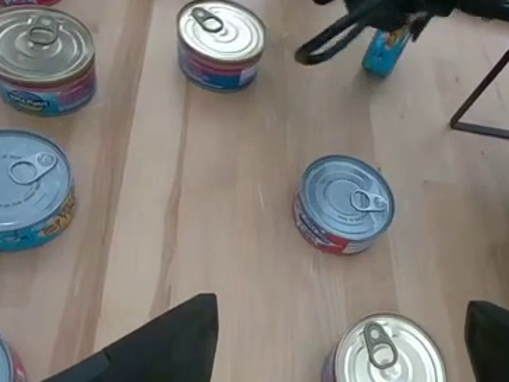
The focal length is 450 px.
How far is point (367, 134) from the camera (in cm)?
47.0
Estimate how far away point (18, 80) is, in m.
0.339
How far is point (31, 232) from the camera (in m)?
0.309
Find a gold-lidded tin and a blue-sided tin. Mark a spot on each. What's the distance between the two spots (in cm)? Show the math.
Gold-lidded tin: pixel (384, 381), depth ~ 30.8 cm
Blue-sided tin: pixel (221, 27), depth ~ 42.4 cm
Difference across the image ~ 32.6 cm
Depth difference = 42.4 - 30.8 = 11.6 cm
Total distance = sqrt(difference across the image**2 + depth difference**2) = sqrt(32.6**2 + 11.6**2) = 34.6 cm
